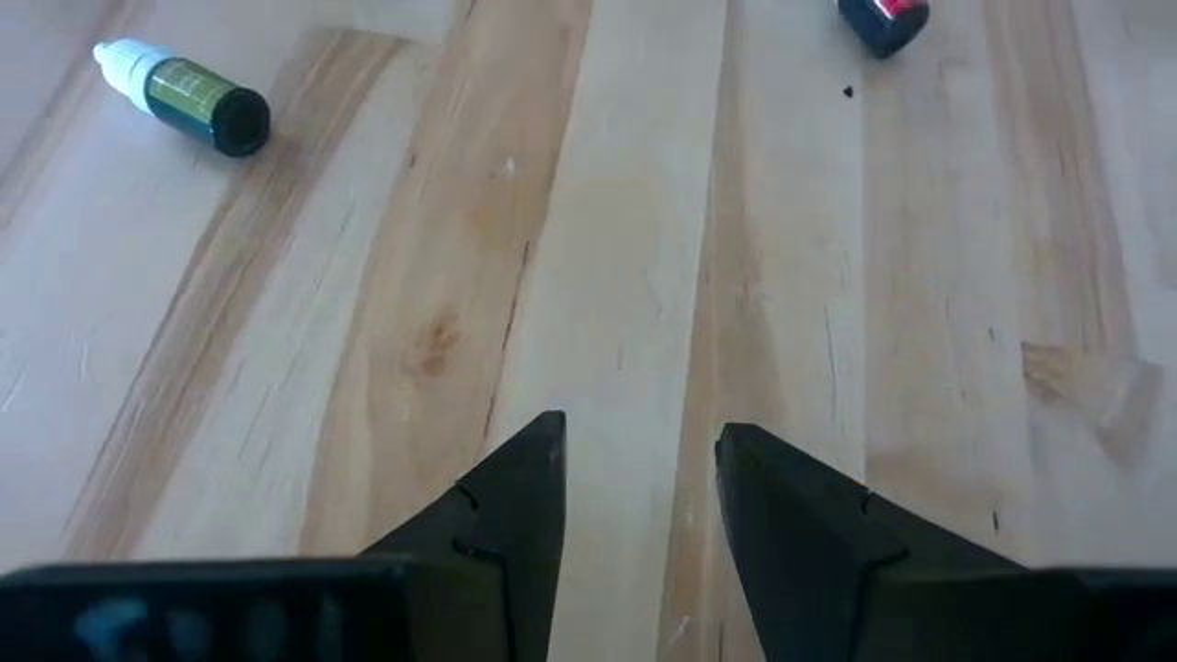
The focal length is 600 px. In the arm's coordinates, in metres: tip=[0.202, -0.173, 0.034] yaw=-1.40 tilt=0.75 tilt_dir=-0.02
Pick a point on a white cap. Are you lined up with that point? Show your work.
White cap: pixel (129, 57)
Where the gripper would land if lowered vertically: (601, 481)
Error right in the picture: about -0.136 m
Error up in the picture: about 0.112 m
Picture right, in the arm's axes = (cos(yaw), sin(yaw)) = (cos(-1.40), sin(-1.40)) = (0.170, -0.985)
Picture up, in the arm's axes = (-sin(yaw), cos(yaw)) = (0.985, 0.170)
Move = error right * picture right + error up * picture up = -0.136 * (0.170, -0.985) + 0.112 * (0.985, 0.170) = (0.087, 0.153) m
Goal = tip + move = (0.202, -0.173) + (0.087, 0.153) = (0.289, -0.020) m
Length of the move = sqrt(0.087^2 + 0.153^2) = 0.176 m
Lined up (within 0.02 m)? 0.176 >= 0.02, so no
